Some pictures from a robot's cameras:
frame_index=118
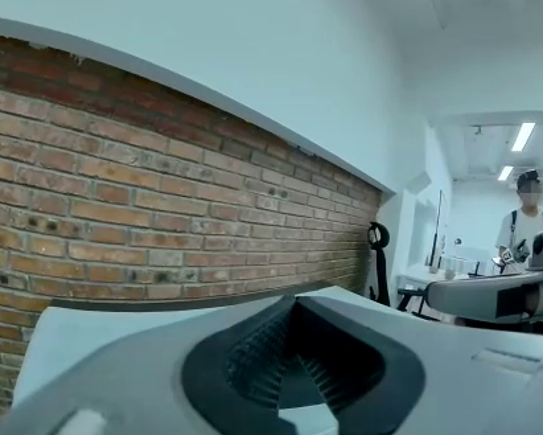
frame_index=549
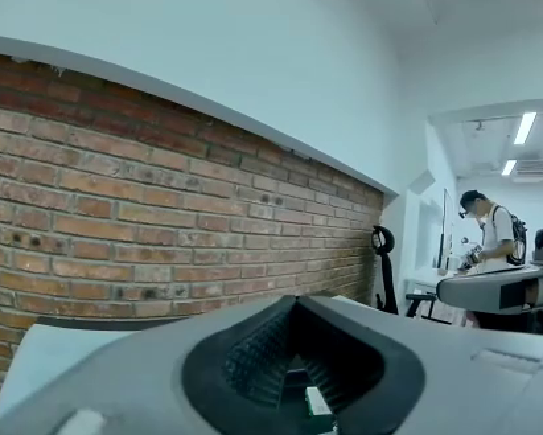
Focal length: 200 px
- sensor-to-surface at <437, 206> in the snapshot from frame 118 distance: 97 inches.
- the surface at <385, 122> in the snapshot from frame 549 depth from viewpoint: 45 inches.
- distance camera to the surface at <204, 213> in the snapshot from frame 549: 25 inches.
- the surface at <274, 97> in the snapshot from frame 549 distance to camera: 24 inches.
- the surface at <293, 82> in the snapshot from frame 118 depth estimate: 26 inches.
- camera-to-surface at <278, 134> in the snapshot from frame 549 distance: 26 inches.
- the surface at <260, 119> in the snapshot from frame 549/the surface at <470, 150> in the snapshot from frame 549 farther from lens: The surface at <470, 150> in the snapshot from frame 549.
